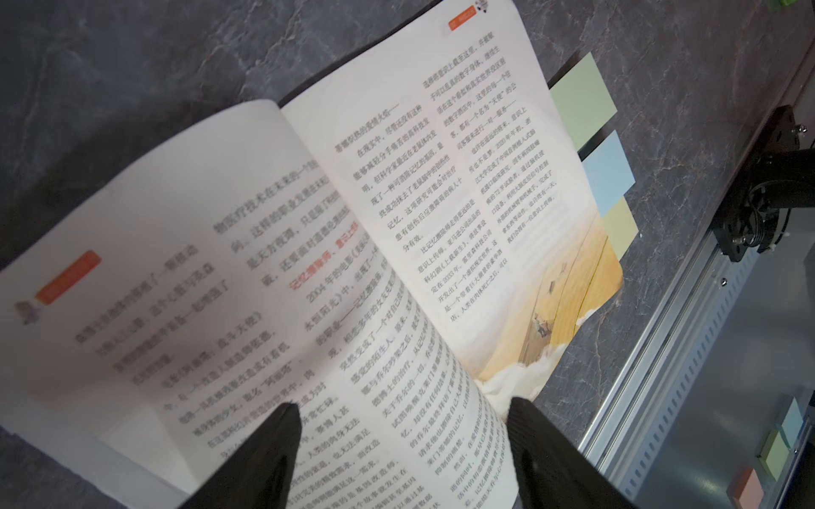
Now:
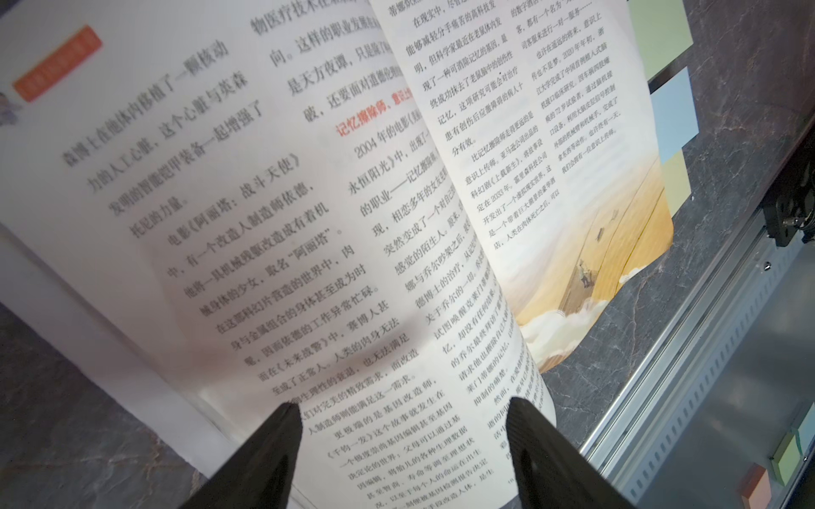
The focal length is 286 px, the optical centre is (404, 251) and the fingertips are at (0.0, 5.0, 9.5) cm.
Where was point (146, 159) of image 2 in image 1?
[140, 331]
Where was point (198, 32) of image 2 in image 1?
[173, 240]
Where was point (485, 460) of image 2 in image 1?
out of view
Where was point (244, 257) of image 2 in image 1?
[225, 390]
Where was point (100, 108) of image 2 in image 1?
[102, 301]
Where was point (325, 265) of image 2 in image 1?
[291, 388]
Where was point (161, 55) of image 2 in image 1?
[146, 261]
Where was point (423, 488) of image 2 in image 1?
out of view
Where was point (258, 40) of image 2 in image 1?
[220, 238]
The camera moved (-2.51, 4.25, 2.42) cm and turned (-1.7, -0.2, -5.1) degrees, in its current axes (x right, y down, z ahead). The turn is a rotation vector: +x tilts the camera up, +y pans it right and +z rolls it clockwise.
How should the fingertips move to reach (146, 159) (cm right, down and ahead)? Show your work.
In image 1: (140, 331)
Lens distortion: small
With the camera's turn undone = (140, 331) rotated by (1.7, 0.2, 5.1) degrees = (138, 298)
Shift in y = 298 - 159 = 139 px
Pixels from centre = 298 - 251 = 47 px
Depth = (focal length * move down - pixels from centre * move ahead) / shift = (286 * 4.25 - 47 * 2.42) / 139 = (1215.5 - 113.74) / 139 = 1101.76 / 139 = 7.9 cm
Right of the camera: about -7.2 cm
Down from the camera: about -2.4 cm
From the fingertips = (right, down, depth) - fingertips = (-7.2, -2.4, 7.9) - (0.0, 5.0, 9.5) = (-7.2, -7.4, -1.6) cm
Between the fingers? no
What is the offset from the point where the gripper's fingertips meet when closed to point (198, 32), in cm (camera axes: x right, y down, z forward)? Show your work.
In image 1: (173, 240)
Lens distortion: small
With the camera's turn undone = (173, 240) rotated by (1.7, 0.2, 5.1) degrees = (176, 211)
Shift in y = 211 - 32 = 179 px
Pixels from centre = 211 - 251 = -40 px
Depth = (focal length * move down - pixels from centre * move ahead) / shift = (286 * 4.25 - (-40) * 2.42) / 179 = (1215.5 - (-96.8)) / 179 = 1312.3 / 179 = 7.3 cm
Right of the camera: about -5.3 cm
Down from the camera: about -5.2 cm
From the fingertips = (right, down, depth) - fingertips = (-5.3, -5.2, 7.3) - (0.0, 5.0, 9.5) = (-5.3, -10.2, -2.2) cm
Between the fingers? no
